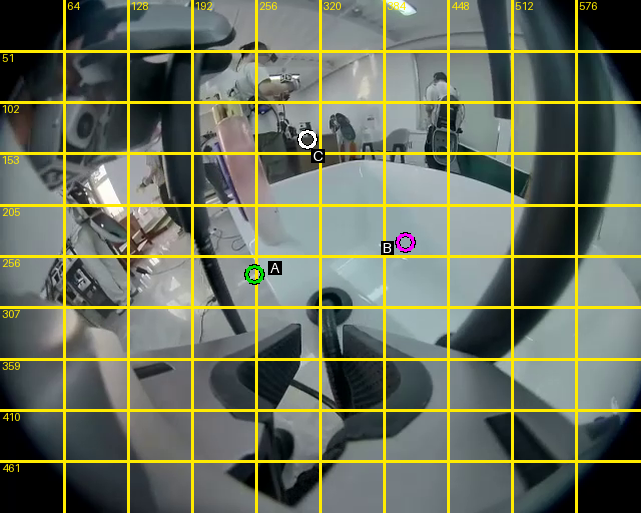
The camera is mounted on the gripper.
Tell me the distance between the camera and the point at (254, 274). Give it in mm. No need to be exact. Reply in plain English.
Looking through the camera, the point at (254, 274) is about 1073 millimetres away.
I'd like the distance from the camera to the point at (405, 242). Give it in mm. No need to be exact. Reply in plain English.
In camera coordinates, the point at (405, 242) has a depth of 693 millimetres.
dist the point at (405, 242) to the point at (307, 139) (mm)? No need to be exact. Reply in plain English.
distance from the point at (405, 242) to the point at (307, 139) is roughly 1145 millimetres
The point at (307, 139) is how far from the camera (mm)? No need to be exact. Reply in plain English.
From the viewpoint of this photo, the point at (307, 139) is 1133 millimetres away.
